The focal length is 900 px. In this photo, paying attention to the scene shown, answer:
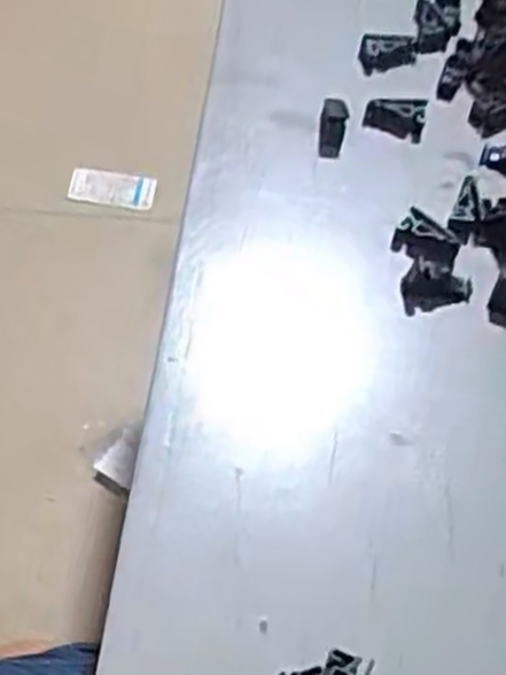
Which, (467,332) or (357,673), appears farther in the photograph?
(467,332)

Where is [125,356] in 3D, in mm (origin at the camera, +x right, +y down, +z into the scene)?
(-143, 23, 1009)

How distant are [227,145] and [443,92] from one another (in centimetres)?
12.0

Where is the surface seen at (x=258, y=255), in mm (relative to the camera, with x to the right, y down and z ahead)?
(1, -36, 440)

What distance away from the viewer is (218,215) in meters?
0.447

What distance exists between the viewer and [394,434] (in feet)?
1.234

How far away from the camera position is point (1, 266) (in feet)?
3.640

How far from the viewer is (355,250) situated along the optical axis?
43.9 cm

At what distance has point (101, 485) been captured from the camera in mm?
941

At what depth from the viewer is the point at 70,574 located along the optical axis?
0.907 meters

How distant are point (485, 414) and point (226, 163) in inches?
7.08

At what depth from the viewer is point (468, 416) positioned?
1.279 feet

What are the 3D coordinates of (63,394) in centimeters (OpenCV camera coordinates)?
(-21.2, 6.4, 99.6)

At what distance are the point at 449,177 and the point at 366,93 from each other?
6.7 cm

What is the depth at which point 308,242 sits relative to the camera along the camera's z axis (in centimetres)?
44.8

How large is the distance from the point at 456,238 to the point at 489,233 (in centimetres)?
1.6

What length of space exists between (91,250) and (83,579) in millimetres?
399

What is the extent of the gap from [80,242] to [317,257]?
0.716 metres

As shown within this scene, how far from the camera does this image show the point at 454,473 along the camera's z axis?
37.2 centimetres
